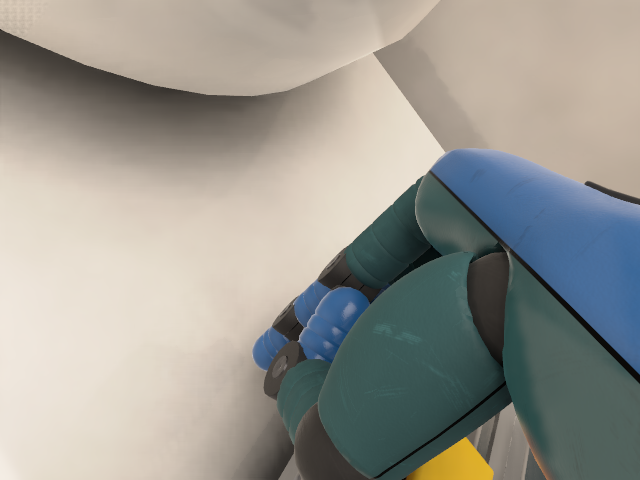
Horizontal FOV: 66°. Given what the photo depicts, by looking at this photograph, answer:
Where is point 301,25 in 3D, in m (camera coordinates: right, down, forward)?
(-0.006, -0.068, 0.155)

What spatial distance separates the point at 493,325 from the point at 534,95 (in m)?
0.368

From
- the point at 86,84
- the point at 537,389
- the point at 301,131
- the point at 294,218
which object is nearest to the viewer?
the point at 537,389

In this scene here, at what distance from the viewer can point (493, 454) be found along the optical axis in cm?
27.1

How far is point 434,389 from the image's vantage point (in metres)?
0.083

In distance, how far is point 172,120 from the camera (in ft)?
0.719

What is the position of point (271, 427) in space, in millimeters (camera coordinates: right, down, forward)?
(-19, 73, 190)

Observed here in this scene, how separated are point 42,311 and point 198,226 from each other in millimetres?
69

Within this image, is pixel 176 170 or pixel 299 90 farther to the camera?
pixel 299 90

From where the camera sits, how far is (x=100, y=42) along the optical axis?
0.151 metres

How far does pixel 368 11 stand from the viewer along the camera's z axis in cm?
16.7

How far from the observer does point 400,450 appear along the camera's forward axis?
89mm

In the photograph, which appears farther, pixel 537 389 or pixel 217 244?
pixel 217 244

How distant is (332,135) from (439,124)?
0.177 m

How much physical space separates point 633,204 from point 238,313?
0.152 meters

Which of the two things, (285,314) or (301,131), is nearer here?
(285,314)

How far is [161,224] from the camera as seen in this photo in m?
0.194

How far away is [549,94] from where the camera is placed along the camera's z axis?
38.7 centimetres

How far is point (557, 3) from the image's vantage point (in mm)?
355

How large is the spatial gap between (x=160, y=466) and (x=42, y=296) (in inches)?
2.60

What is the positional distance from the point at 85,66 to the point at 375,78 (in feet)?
0.729

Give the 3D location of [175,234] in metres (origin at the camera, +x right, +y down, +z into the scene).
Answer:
(-0.058, -0.002, 0.196)

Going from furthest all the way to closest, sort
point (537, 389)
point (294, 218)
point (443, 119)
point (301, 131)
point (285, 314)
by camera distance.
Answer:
point (443, 119) → point (301, 131) → point (294, 218) → point (285, 314) → point (537, 389)
